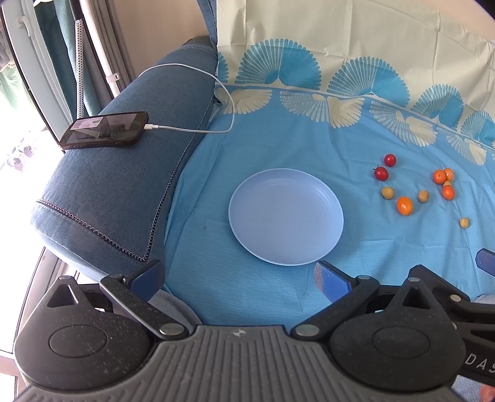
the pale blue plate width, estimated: 0.195 m
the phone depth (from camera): 0.306 m
